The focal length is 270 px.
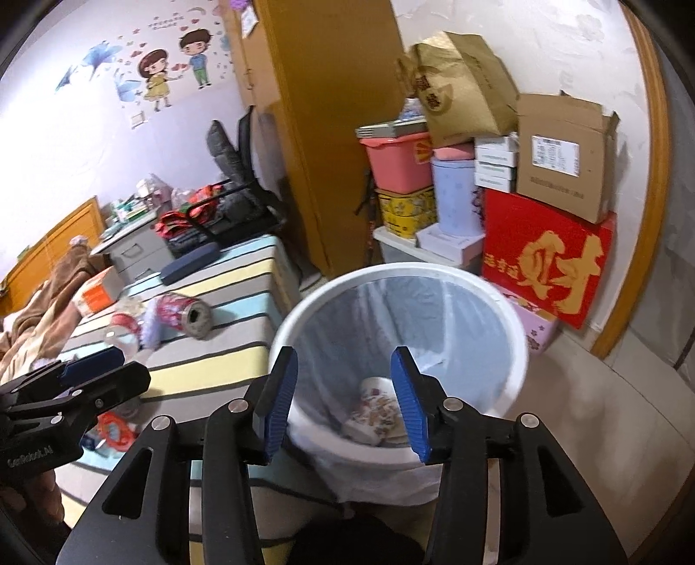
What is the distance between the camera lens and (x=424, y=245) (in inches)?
34.03

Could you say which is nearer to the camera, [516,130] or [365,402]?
[365,402]

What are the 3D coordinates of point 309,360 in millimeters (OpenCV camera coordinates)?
(-35, 79, 289)

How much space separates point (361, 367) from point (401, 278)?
132mm

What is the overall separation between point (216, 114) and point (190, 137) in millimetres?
207

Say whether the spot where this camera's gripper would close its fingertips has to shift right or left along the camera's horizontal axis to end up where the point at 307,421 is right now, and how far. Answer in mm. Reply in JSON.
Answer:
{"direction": "left", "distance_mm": 26}

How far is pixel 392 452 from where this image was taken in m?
0.15

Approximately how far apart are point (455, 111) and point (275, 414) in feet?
2.42

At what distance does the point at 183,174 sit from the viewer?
1.27 metres

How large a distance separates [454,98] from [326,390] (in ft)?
2.29

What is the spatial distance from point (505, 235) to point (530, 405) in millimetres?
502

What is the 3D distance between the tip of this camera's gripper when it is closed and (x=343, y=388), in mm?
209

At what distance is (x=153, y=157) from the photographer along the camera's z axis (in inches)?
44.50

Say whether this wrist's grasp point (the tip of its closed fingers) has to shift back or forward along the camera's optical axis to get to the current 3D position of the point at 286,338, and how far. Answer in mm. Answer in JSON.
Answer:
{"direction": "forward", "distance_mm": 132}

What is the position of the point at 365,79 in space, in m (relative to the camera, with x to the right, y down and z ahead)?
(0.094, -0.770, 0.762)

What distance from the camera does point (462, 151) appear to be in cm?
65.1

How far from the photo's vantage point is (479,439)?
60 millimetres

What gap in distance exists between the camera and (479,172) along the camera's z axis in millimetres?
617

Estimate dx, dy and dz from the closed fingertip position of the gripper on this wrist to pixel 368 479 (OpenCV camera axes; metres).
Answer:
(0.019, 0.103, 0.029)

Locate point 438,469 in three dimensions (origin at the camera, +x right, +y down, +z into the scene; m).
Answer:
(0.065, 0.119, 0.138)

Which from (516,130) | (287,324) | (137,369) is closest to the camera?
(137,369)

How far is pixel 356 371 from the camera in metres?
0.35

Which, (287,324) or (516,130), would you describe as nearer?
(287,324)

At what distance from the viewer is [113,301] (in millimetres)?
462

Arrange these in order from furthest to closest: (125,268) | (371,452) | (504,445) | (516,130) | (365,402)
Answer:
(125,268), (516,130), (365,402), (371,452), (504,445)

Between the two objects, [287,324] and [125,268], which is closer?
[287,324]
